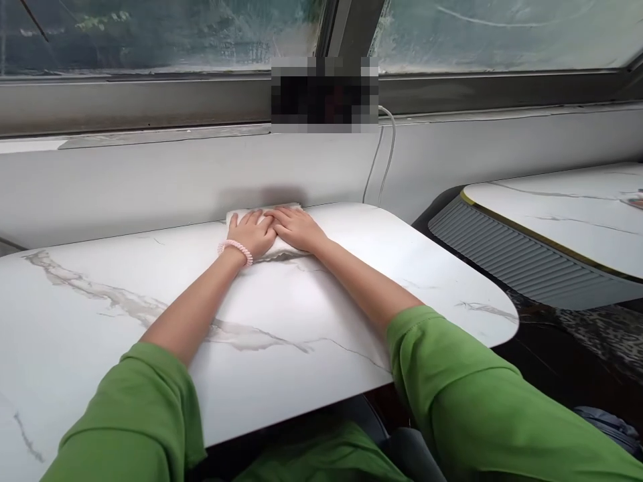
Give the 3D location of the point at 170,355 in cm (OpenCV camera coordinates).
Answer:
(-13.5, 14.0, 16.3)

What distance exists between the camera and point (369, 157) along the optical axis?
489 millimetres

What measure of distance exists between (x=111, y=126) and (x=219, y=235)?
304mm

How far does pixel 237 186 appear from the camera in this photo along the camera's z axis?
384mm

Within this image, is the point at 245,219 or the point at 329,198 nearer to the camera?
the point at 245,219

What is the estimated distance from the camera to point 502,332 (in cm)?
35.8

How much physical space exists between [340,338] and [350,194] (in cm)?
43.6

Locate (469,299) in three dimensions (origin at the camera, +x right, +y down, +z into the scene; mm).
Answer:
(208, 115, 385)

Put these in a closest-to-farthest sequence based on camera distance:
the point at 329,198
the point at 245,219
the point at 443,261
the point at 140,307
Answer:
the point at 140,307
the point at 245,219
the point at 443,261
the point at 329,198

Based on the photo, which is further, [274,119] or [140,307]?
[274,119]

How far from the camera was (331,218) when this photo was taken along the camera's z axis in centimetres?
50.1

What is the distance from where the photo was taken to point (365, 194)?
0.59 m

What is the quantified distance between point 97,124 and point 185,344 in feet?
1.55

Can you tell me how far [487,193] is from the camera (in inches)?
28.55

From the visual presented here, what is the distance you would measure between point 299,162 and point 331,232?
19.2cm

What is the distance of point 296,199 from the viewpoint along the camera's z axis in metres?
0.49

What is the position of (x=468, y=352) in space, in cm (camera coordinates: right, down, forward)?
(11.5, 12.1, 21.1)

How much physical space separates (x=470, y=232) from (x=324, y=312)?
54.1 cm

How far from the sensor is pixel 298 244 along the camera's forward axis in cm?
35.0

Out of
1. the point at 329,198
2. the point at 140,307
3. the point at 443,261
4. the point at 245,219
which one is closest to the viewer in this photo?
the point at 140,307

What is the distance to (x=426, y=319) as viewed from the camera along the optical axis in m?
0.24

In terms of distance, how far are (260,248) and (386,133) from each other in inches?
14.45

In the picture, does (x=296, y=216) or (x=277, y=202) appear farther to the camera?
(x=277, y=202)
